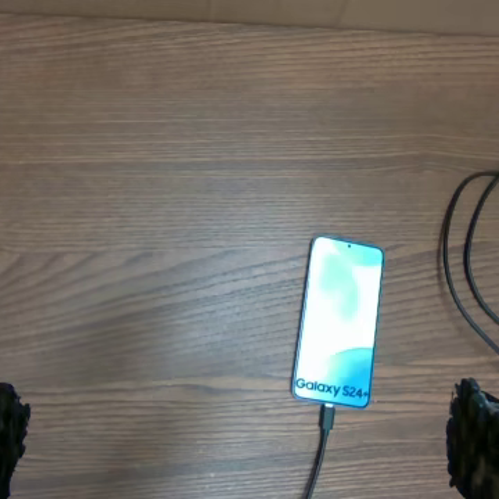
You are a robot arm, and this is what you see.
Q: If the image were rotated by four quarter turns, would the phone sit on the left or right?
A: right
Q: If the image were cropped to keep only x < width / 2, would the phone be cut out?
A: yes
